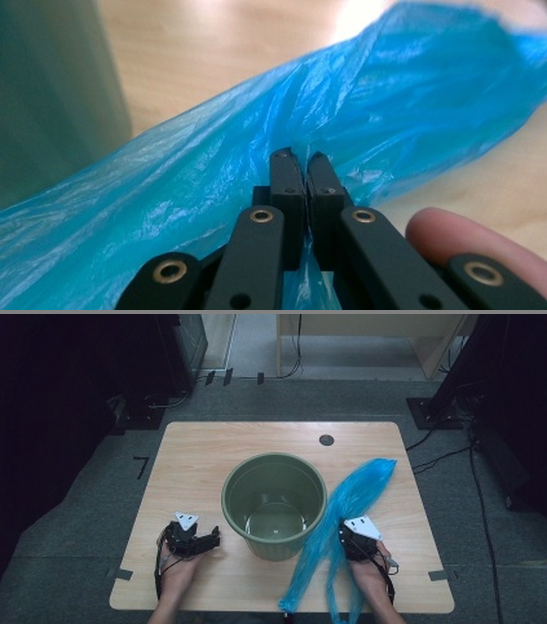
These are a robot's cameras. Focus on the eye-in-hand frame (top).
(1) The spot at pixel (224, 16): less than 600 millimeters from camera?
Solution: Yep
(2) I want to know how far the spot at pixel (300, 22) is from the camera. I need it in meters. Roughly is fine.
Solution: ~0.28 meters
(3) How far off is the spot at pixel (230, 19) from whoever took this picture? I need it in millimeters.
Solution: ~275 millimeters
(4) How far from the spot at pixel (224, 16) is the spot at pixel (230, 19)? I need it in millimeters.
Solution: ~8 millimeters
